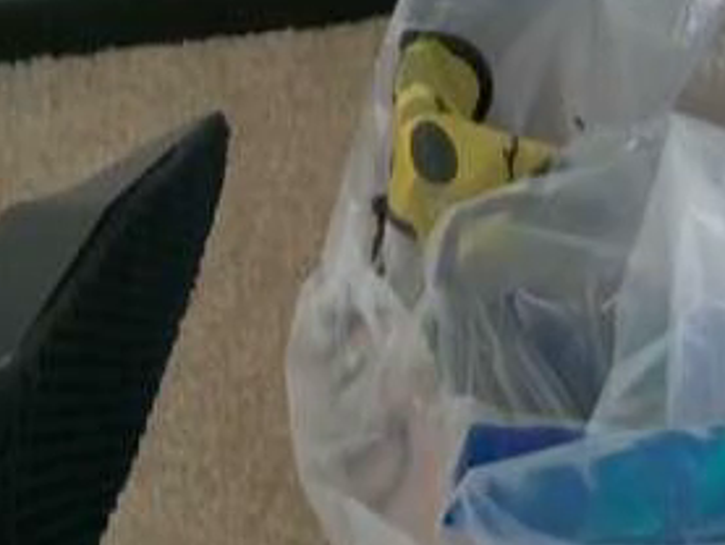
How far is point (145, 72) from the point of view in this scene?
592mm

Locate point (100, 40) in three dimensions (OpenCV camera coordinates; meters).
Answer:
(-0.174, -0.118, 0.593)

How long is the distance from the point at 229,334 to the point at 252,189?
76 mm

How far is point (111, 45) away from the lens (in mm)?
596

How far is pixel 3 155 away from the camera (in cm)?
56.5

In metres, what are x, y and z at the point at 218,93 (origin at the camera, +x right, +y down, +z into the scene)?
(-0.095, -0.091, 0.585)

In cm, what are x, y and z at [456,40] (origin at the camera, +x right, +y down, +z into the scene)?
(3.2, -5.8, 27.9)

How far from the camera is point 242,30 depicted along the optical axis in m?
0.602

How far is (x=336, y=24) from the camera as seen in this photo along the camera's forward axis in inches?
23.92

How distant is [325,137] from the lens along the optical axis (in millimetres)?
573

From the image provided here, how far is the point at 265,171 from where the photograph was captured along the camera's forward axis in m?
0.562

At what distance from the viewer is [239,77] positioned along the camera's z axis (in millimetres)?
591

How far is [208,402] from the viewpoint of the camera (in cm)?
50.6
